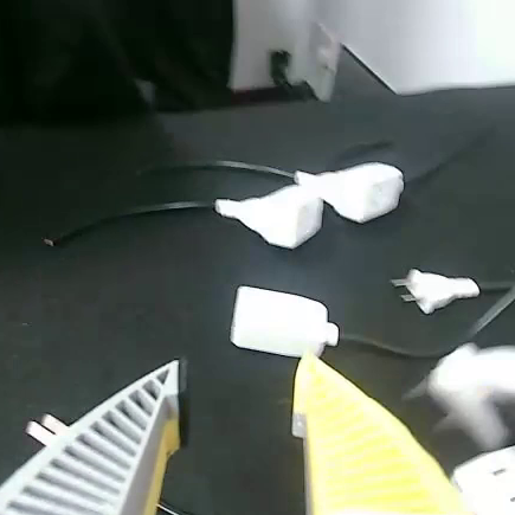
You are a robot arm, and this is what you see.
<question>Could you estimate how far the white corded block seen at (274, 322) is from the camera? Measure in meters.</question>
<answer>0.29 m</answer>
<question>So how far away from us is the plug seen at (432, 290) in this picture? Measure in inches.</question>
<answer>13 in</answer>
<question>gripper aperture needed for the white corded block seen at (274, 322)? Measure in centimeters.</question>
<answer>3 cm</answer>
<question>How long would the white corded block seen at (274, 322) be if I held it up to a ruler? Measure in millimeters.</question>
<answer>59 mm</answer>
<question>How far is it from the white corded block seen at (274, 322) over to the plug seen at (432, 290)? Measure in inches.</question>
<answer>4 in</answer>
